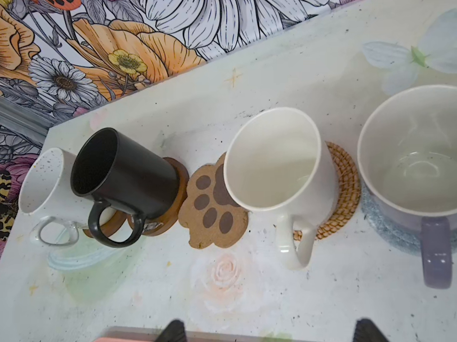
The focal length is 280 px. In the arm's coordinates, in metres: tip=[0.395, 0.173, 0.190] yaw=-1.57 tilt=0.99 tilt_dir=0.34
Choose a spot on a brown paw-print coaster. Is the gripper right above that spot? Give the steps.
Brown paw-print coaster: at (214, 218)
Spot straight below the gripper: (361, 323)
Error right in the picture ≈ -0.158 m
Error up in the picture ≈ 0.109 m
Picture right, in the arm's axes = (cos(yaw), sin(yaw)) = (cos(-1.57), sin(-1.57)) = (0.001, -1.000)
Picture up, in the arm's axes = (-sin(yaw), cos(yaw)) = (1.000, 0.001)
Move = error right × picture right + error up × picture up = -0.158 × (0.001, -1.000) + 0.109 × (1.000, 0.001) = (0.109, 0.158) m
Target = tip + move = (0.395, 0.173) + (0.109, 0.158) = (0.504, 0.331) m
Length of the move = √(0.109² + 0.158²) = 0.192 m
Lined up (within 0.02 m)? 0.192 ≥ 0.02, so no
